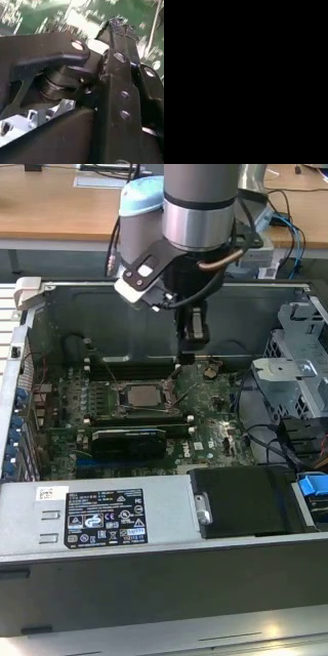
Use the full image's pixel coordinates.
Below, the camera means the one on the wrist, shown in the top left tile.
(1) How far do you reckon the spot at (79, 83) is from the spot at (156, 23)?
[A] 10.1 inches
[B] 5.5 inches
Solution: [B] 5.5 inches
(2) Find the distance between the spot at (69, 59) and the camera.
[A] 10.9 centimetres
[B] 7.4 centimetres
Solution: [A] 10.9 centimetres
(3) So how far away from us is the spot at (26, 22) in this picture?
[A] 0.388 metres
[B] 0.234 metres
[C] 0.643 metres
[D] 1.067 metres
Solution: [B] 0.234 metres
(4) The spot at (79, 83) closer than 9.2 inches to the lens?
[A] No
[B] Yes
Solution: [B] Yes
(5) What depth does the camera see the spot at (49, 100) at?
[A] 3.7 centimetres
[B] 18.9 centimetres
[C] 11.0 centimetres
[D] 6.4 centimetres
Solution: [C] 11.0 centimetres
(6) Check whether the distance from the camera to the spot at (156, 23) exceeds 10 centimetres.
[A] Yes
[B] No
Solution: [A] Yes
